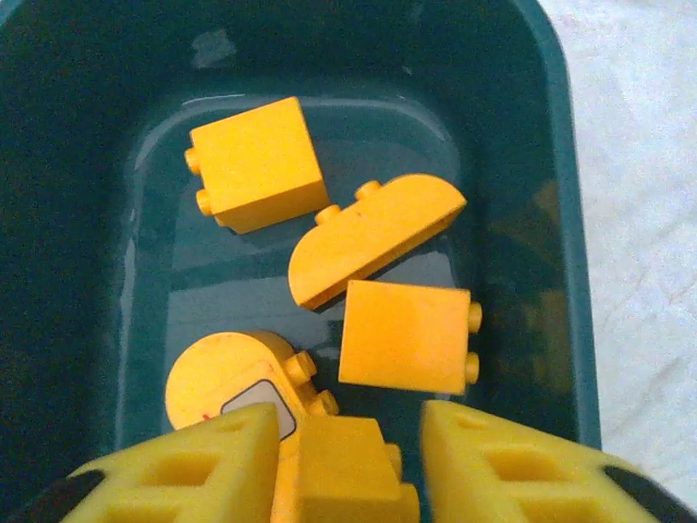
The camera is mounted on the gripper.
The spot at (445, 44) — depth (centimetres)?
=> about 13.5 cm
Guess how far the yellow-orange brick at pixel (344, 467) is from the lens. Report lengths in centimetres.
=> about 8.7 cm
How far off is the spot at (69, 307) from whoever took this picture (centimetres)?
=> about 14.8 cm
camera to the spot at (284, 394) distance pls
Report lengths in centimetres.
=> about 12.9 cm
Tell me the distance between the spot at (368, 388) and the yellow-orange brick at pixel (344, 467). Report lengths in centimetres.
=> about 7.3 cm
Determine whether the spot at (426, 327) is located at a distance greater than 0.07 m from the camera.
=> yes
